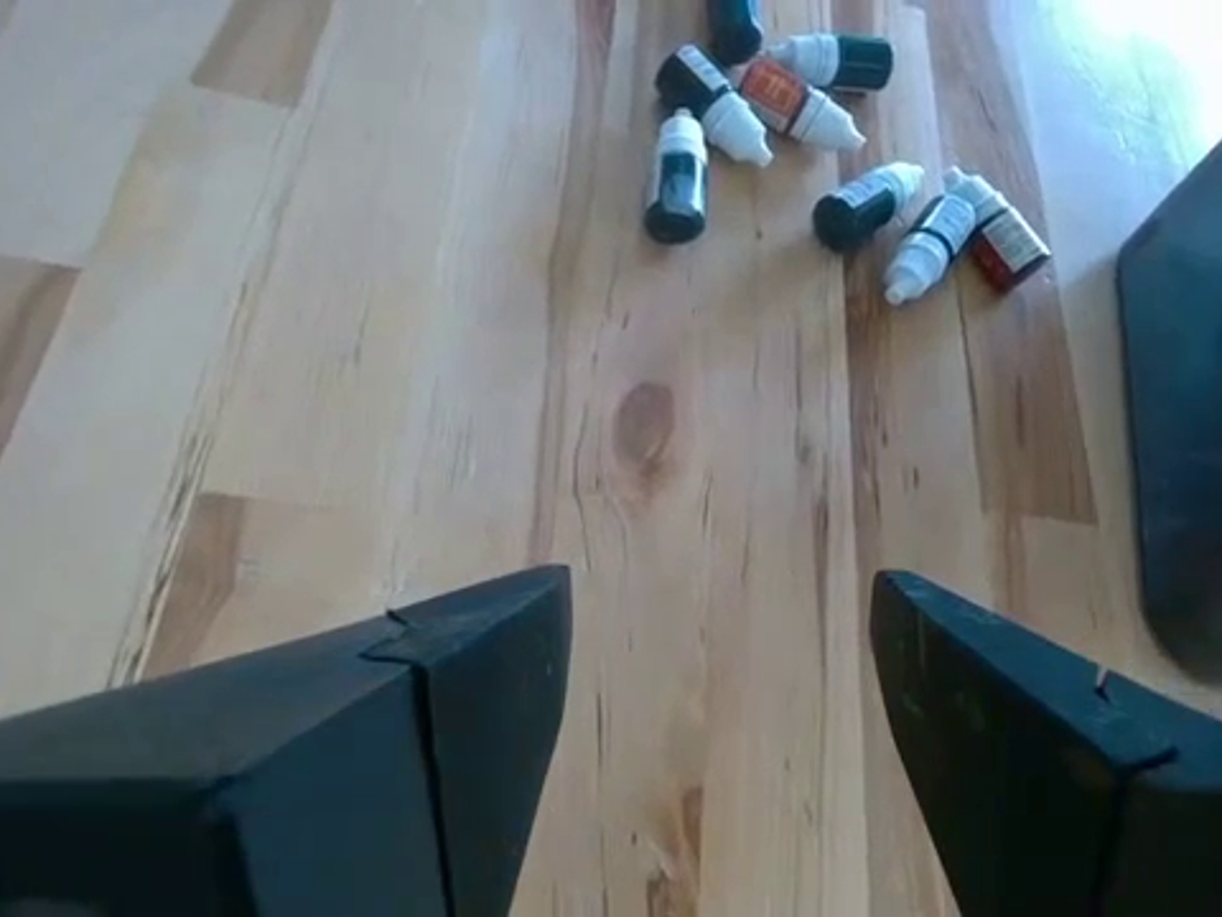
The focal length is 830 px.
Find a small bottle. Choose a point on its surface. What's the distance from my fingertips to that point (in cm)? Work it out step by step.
Where the fingertips would meet: pixel (734, 600), depth ≈ 10.9 cm
Small bottle: pixel (693, 85), depth ≈ 27.6 cm
Ahead = object depth − fingertip depth = 27.6 − 10.9 = 16.7 cm
Right of the fingertips ≈ 0.3 cm
Down from the fingertips ≈ -14.4 cm
Total distance = √(ahead² + right² + down²) = √(16.7² + 0.3² + (-14.4)²) = 22.1 cm
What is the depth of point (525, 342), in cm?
24.0
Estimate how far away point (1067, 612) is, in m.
0.250
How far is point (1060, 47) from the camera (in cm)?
36.6
